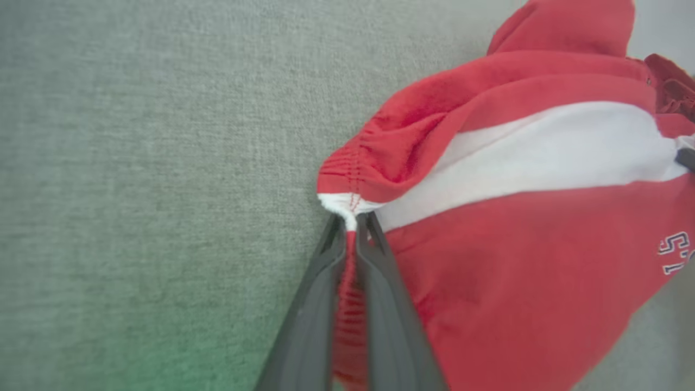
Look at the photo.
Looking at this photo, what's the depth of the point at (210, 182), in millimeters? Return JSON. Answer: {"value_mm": 93}
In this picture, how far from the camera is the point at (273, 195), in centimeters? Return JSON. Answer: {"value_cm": 9.9}
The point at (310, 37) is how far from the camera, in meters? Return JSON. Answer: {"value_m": 0.131}
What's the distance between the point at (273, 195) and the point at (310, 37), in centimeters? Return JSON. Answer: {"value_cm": 8.8}
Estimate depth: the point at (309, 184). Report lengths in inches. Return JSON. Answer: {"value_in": 4.1}
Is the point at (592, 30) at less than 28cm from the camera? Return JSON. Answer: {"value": true}
